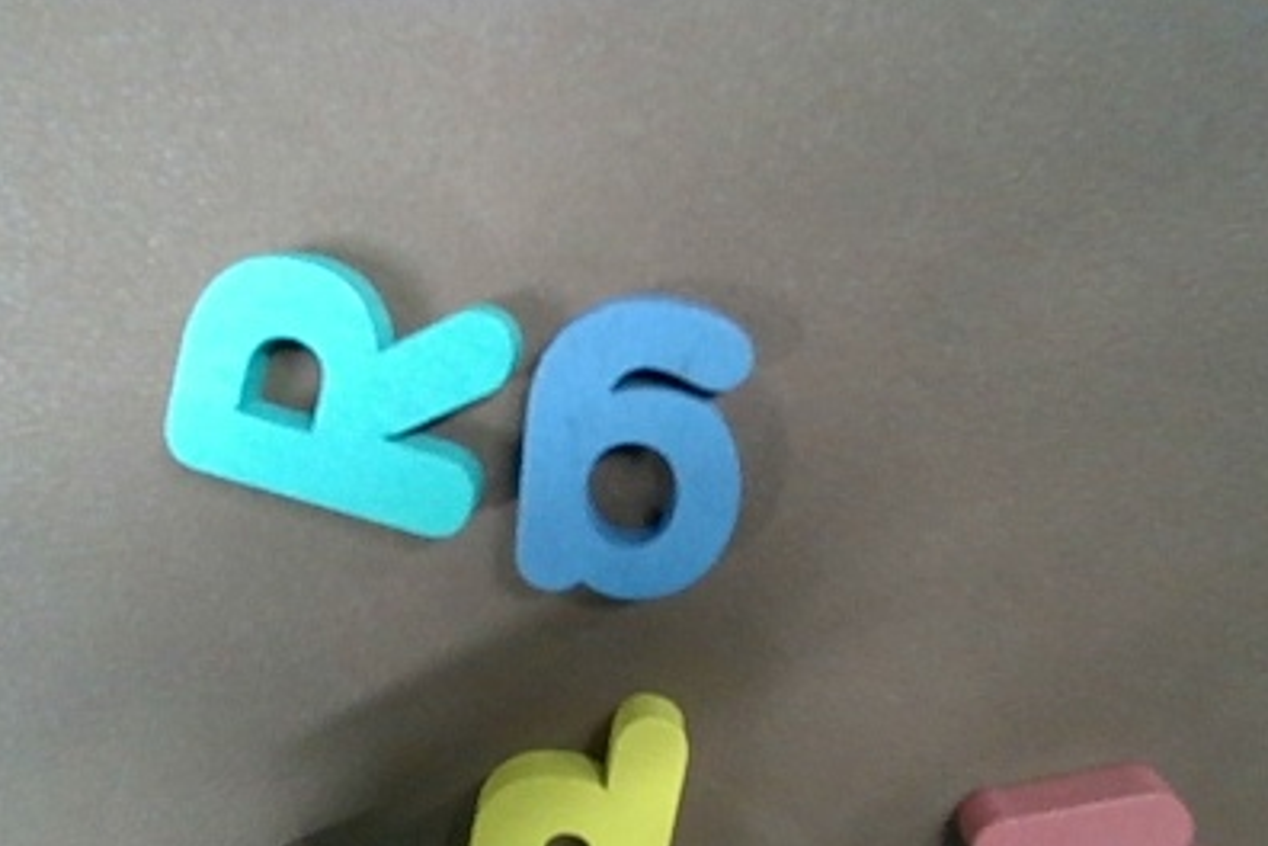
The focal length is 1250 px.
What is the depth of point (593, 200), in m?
0.132
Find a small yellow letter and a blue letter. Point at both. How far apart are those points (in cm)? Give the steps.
Small yellow letter: at (549, 796), depth ~ 14.4 cm
Blue letter: at (632, 373), depth ~ 13.5 cm
Offset in the image plane ~ 4.9 cm
Depth offset = 14.4 - 13.5 = 0.9 cm
Total distance = sqrt(offset in the image plane**2 + depth offset**2) = sqrt(4.9**2 + 0.9**2) = 5.0 cm
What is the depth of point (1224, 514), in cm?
14.1
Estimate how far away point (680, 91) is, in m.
0.129
